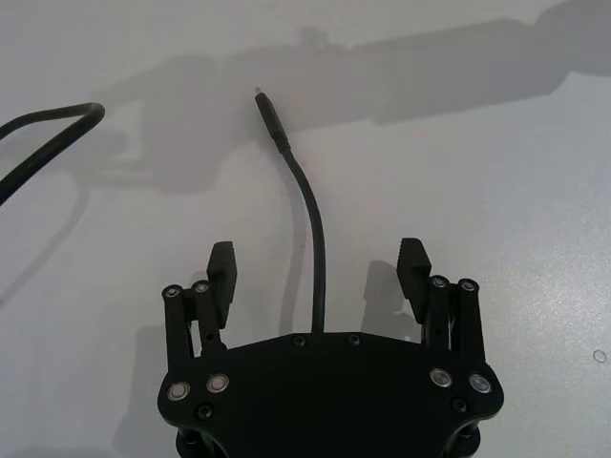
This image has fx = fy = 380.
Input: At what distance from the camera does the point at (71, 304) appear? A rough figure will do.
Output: around 21 cm
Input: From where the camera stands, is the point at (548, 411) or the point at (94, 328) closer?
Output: the point at (548, 411)
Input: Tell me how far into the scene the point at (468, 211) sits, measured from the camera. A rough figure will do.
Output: around 22 cm
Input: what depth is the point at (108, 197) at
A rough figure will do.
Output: around 24 cm
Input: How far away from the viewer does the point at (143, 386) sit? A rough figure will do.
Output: around 19 cm
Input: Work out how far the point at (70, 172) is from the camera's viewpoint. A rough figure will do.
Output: around 24 cm
